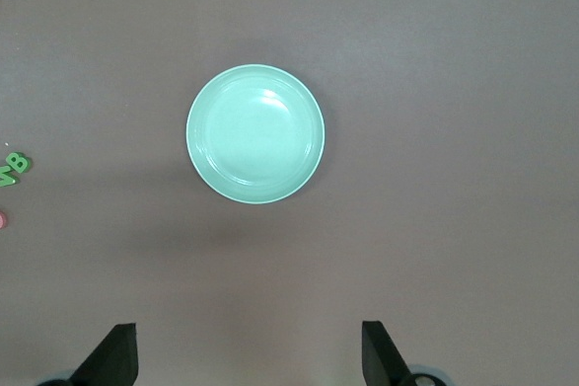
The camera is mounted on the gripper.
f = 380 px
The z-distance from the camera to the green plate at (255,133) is 56.4 centimeters.
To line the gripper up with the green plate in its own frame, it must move 9.6 centimeters up.
